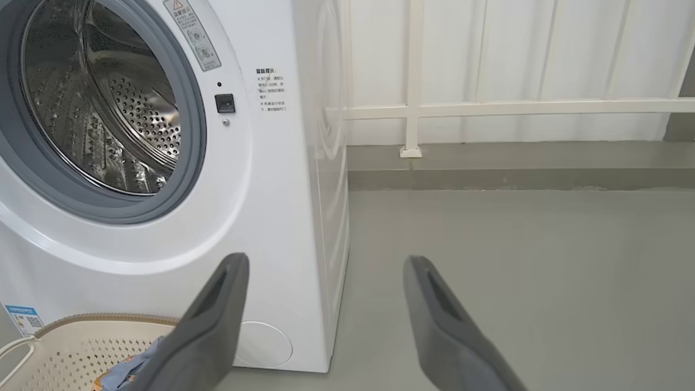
Taking 900 millimeters as the threshold, is point column 5, row 299 beyond it from the camera?
no
How far does the white railing located at column 562, row 107 lie from the point of view of this shot? A rough figure will do.
1180 millimeters
Distance between the low kerb located at column 586, row 169 and the white railing located at column 562, row 107 please
A rough figure will do.
190 millimeters
I'm checking: the low kerb located at column 586, row 169 further than 500 millimeters from the camera?
yes
